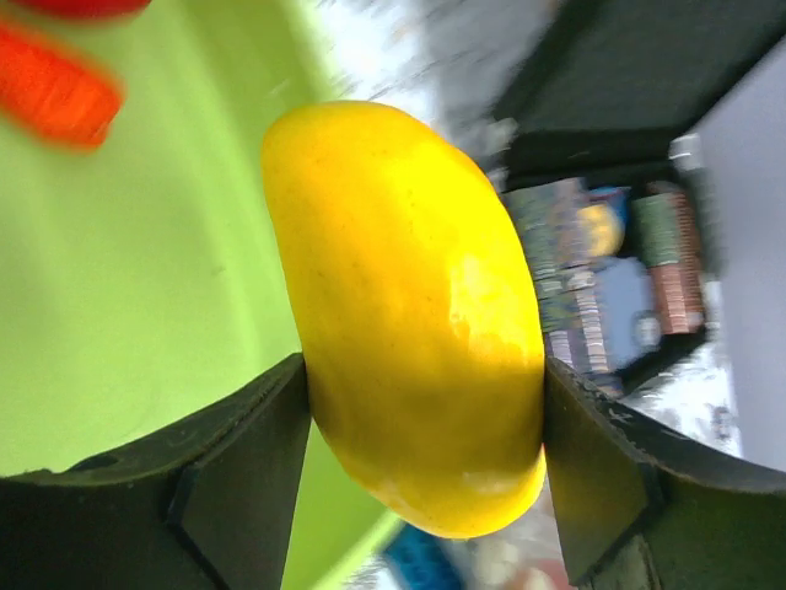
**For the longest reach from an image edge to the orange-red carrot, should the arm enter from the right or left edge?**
Right

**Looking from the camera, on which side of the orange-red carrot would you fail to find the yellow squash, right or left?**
Left

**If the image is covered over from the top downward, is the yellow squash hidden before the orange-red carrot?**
No

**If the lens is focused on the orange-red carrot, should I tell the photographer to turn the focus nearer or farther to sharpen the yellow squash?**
Nearer

